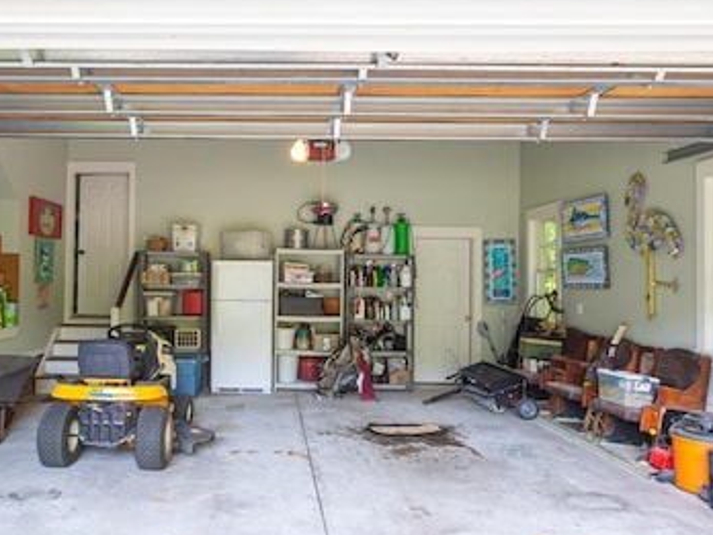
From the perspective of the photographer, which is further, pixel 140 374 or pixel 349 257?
pixel 349 257

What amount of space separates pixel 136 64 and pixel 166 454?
2.53 metres

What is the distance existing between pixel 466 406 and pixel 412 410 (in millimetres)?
640

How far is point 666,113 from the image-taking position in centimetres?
413

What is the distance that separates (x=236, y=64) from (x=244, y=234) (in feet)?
14.1

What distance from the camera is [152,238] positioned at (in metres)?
6.69

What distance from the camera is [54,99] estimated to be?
342cm

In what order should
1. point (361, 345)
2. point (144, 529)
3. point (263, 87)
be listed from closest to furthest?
point (144, 529) < point (263, 87) < point (361, 345)

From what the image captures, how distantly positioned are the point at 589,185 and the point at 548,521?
12.9 ft

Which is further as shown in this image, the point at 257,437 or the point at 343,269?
the point at 343,269

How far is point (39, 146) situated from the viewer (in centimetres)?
601

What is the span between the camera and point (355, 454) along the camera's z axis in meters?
4.41

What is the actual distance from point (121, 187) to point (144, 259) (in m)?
1.20

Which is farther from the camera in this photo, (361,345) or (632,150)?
(361,345)

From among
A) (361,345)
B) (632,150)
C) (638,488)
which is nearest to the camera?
(638,488)

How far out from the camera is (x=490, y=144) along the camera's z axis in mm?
7766

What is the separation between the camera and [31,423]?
470 centimetres

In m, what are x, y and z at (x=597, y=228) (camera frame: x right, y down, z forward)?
(2.30, -0.38, 6.15)

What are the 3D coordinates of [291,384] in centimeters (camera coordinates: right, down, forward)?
(-84, 145, 697)

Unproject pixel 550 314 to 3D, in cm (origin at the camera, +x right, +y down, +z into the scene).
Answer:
(210, 54, 690)

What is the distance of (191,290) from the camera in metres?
6.77

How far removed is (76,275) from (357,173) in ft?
13.0

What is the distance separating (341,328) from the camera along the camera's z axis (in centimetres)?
727
